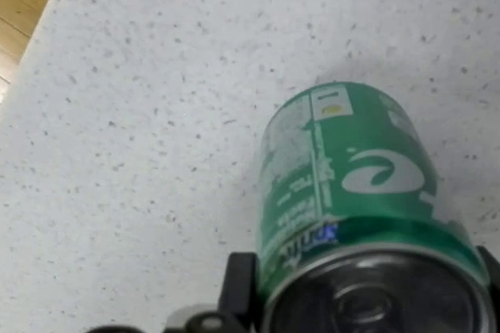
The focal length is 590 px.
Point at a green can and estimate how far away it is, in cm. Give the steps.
Location: (373, 278)
Edge pixels: (258, 253), (470, 242)
Size in the image = √((470 - 258)² + (253 - 242)²) = 212 px
Real size ≈ 5.2 cm
Depth = focal length × real size / size in the image = 590 × 5.2 / 212 = 14.5 cm
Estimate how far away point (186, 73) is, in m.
0.251
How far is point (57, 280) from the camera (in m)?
0.331
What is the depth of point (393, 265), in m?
0.135
